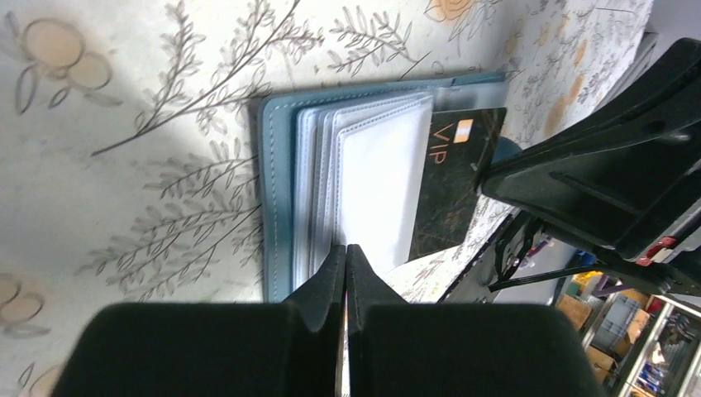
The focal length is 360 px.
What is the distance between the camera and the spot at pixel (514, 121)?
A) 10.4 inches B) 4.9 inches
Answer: A) 10.4 inches
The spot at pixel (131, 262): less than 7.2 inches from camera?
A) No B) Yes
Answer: B) Yes
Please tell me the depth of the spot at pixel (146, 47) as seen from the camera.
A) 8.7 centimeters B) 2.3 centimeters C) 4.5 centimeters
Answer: A) 8.7 centimeters
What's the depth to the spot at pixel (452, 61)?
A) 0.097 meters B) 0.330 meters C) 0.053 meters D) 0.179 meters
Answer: D) 0.179 meters
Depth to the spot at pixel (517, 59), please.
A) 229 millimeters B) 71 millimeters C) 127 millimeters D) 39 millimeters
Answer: A) 229 millimeters
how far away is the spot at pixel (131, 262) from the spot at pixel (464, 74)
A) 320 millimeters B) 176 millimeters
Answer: B) 176 millimeters
